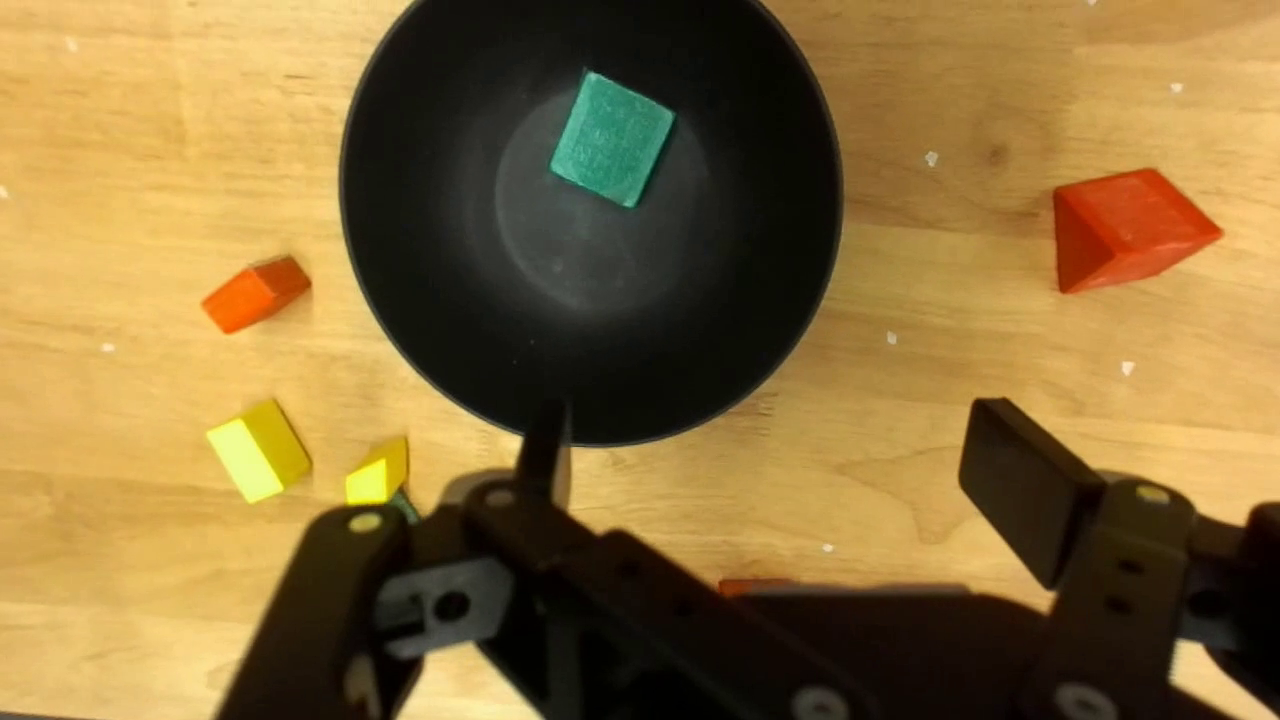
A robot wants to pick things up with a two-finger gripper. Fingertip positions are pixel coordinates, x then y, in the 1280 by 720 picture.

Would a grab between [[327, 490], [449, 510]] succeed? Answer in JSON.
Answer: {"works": false, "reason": "misses"}

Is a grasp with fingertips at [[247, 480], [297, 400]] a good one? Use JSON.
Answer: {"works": true}

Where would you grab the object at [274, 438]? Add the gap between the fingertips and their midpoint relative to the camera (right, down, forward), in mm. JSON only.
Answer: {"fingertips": [[237, 388], [304, 492]], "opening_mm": 57, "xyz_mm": [-172, 36, 340]}

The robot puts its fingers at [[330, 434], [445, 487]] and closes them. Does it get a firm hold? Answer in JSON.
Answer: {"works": true}

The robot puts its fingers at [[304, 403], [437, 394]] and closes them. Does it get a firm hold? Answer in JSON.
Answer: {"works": false, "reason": "misses"}

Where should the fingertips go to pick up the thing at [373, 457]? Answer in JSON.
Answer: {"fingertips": [[353, 434], [423, 490]]}

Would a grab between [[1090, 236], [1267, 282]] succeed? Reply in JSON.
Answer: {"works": false, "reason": "finger_hits_object"}

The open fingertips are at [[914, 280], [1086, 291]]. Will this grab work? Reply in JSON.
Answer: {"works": false, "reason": "slips"}

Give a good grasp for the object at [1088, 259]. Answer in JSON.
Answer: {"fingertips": [[1029, 205], [1209, 251]]}

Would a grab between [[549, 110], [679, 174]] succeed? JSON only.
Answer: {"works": true}

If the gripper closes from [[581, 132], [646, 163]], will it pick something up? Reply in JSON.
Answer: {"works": false, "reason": "too_narrow"}

